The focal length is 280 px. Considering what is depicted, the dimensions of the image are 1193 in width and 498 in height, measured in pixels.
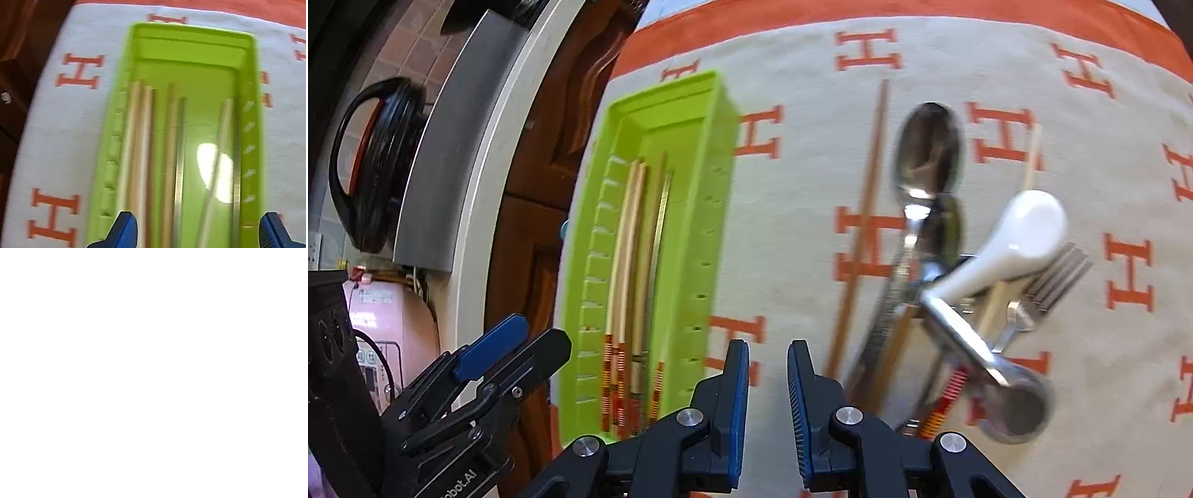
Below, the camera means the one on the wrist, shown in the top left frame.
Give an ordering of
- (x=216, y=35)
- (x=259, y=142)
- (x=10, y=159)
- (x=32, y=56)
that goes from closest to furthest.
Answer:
(x=259, y=142)
(x=216, y=35)
(x=10, y=159)
(x=32, y=56)

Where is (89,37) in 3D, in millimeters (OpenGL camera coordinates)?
(-75, 98, -300)

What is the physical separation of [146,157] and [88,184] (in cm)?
5.5

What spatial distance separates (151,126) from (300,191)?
14.6 cm

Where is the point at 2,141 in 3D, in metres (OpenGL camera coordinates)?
(-0.216, -0.019, -0.353)

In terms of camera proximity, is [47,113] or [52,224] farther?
[47,113]

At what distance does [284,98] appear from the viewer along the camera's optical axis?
0.845 ft

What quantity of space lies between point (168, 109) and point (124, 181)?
0.078 m

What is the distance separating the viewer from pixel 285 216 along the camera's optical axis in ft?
0.676

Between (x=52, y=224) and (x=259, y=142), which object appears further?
(x=52, y=224)

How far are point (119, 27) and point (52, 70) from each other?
0.293ft

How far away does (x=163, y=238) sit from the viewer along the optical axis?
20.2cm

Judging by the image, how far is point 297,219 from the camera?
20.4cm

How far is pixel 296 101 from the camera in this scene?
25.6cm

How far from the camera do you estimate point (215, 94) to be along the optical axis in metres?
0.258

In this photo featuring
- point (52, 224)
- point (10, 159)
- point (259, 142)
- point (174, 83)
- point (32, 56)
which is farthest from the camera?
point (32, 56)

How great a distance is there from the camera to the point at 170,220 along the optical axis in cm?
20.8

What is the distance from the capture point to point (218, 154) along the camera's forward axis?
231 millimetres

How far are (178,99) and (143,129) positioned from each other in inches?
1.81

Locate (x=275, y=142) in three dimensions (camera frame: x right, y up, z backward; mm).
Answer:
(112, -16, -237)

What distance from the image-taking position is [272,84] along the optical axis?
265 mm

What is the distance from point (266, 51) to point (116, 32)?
0.170 metres
